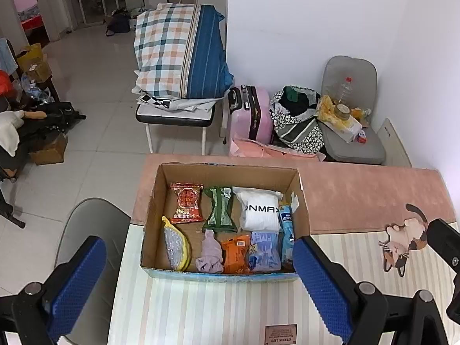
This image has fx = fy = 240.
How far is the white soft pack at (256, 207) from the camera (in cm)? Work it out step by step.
Actual size ≈ 10.2 cm
Opposite edges: (254, 231), (258, 188)
Size in pixels = √((258 - 254)² + (231 - 188)²) = 43 px
Distance from the camera = focal length · actual size / size in pixels = 240 · 10.2 / 43 = 56.9 cm
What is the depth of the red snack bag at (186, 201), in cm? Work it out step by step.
Actual size ≈ 10.1 cm
Opposite edges: (186, 183), (186, 223)
Size in pixels = 223 - 183 = 40 px
Distance from the camera = focal length · actual size / size in pixels = 240 · 10.1 / 40 = 60.6 cm
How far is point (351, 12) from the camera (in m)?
0.836
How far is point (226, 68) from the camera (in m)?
1.221
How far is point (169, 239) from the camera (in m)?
0.513
